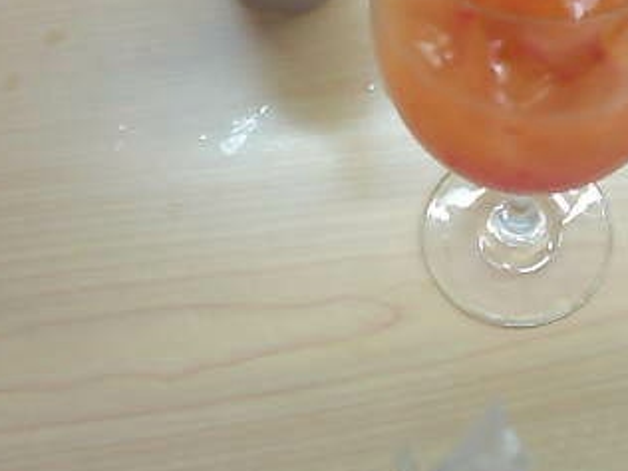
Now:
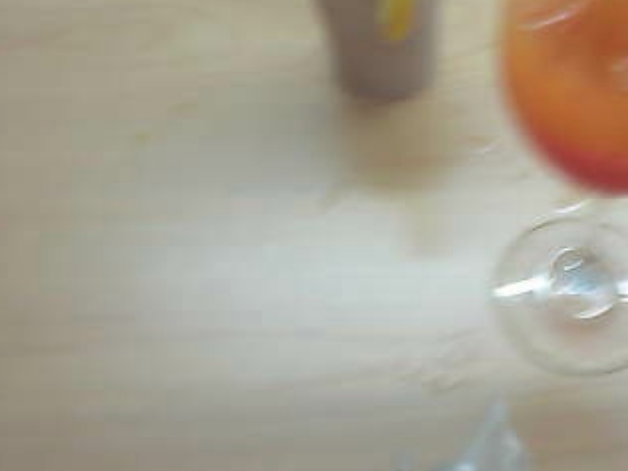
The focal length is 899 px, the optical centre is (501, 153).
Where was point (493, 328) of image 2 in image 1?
[431, 284]
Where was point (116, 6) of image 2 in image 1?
out of view
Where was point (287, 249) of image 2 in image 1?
[189, 202]
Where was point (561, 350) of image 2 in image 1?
[498, 298]
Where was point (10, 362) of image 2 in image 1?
out of view
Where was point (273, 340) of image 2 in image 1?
[182, 310]
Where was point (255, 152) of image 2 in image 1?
[143, 87]
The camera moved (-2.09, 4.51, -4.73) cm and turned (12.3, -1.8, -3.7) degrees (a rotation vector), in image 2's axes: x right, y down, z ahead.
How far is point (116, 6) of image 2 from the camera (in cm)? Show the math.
In image 1: out of view, so can't triangulate
Depth by eye ≈ 47.7 cm
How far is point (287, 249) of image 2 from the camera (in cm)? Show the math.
In image 1: (189, 202)
Lens distortion: small
Corrected for the turn = (189, 202) rotated by (-12.3, 1.8, 3.7) degrees = (202, 379)
Parallax in y = 379 - 249 = 130 px
Pixels from centre = 379 - 153 = 226 px
Depth = (focal length * move down - pixels from centre * move ahead) / parallax = (899 * 4.51 - 226 * (-4.73)) / 130 = (4054.49 - (-1068.98)) / 130 = 5123.47 / 130 = 39.4 cm
